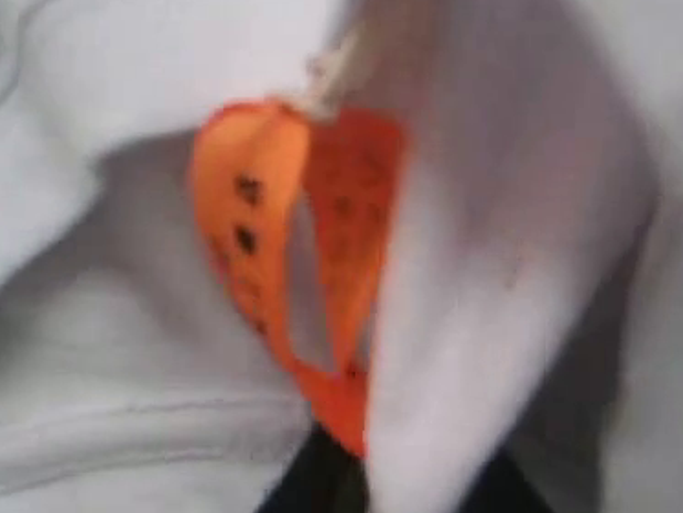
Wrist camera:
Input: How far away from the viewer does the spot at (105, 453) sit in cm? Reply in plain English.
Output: The spot at (105, 453) appears at a camera distance of 13.4 centimetres.
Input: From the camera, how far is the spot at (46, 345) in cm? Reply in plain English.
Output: The camera is separated from the spot at (46, 345) by 13.2 centimetres.
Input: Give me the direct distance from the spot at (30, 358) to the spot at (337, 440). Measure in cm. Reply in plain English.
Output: The distance of the spot at (30, 358) from the spot at (337, 440) is about 5.4 centimetres.
